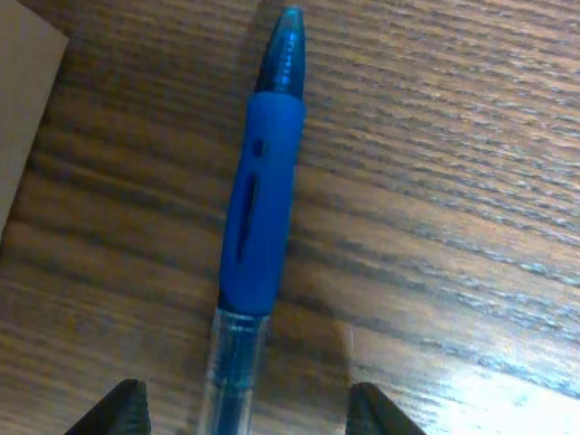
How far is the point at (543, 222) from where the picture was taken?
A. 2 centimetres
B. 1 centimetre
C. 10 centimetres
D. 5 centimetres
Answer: C. 10 centimetres
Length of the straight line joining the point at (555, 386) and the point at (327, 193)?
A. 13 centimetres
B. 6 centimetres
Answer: B. 6 centimetres
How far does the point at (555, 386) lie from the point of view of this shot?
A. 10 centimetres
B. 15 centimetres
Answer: A. 10 centimetres
